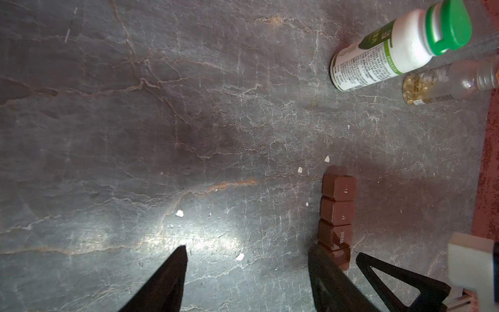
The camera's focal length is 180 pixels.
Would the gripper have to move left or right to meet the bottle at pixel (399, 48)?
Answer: right
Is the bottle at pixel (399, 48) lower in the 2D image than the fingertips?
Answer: no
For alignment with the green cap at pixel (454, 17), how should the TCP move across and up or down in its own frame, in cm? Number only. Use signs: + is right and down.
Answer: [+16.6, -11.6]
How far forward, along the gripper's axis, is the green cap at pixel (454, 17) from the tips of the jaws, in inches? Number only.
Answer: 4.2
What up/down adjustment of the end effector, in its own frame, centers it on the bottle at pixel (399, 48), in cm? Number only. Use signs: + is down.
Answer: -9.8
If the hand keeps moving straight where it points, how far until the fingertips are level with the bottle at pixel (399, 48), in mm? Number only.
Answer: 127
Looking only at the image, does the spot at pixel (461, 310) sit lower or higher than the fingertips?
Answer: lower
